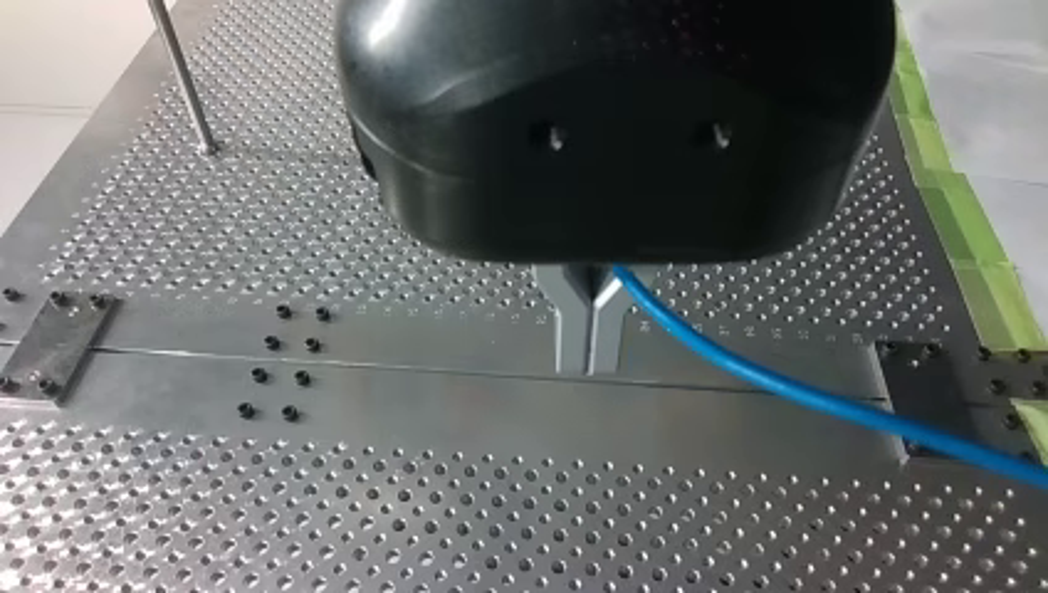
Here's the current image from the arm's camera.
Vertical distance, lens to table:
17.3 inches.
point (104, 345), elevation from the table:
0.0 inches.
